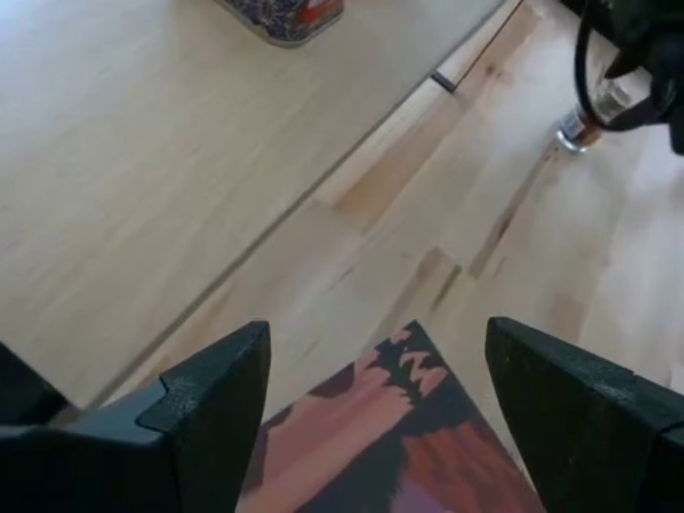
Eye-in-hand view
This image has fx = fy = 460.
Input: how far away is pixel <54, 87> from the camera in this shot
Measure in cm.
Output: It's roughly 13.5 cm from the lens.
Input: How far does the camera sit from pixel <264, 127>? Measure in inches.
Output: 6.1 in from the camera.
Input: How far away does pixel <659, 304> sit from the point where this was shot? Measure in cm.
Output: Somewhere near 41.2 cm.
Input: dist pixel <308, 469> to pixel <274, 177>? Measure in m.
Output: It comes to 0.167 m.
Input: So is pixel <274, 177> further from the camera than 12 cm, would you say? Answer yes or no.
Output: Yes
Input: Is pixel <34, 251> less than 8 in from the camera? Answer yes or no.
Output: Yes
